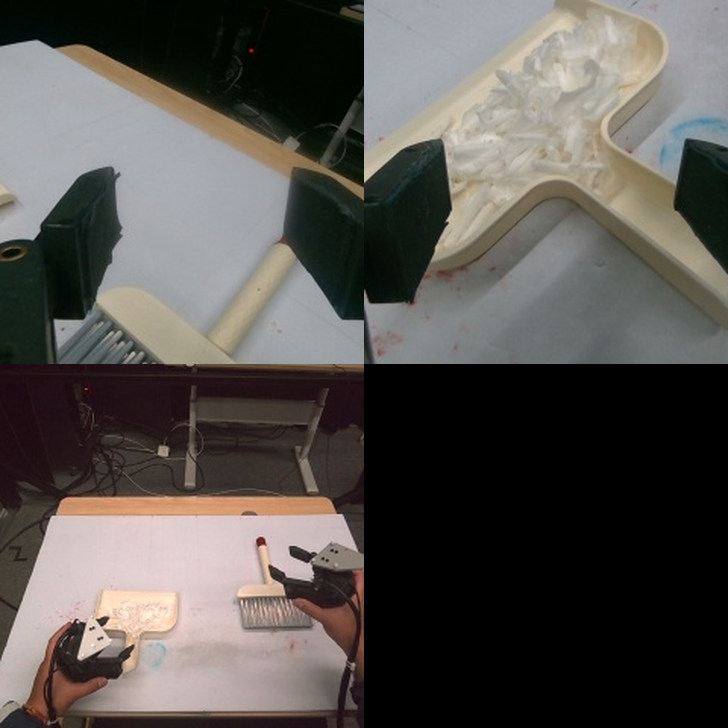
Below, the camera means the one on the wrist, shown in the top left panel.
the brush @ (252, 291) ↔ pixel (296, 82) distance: 169.2 centimetres
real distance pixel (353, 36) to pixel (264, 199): 83.4 centimetres
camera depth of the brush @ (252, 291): 24.6 centimetres
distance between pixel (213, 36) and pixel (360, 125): 78.7 centimetres
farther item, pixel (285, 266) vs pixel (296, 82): pixel (296, 82)
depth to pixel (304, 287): 28.5 centimetres
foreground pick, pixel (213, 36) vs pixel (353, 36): pixel (353, 36)
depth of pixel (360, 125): 152.3 centimetres
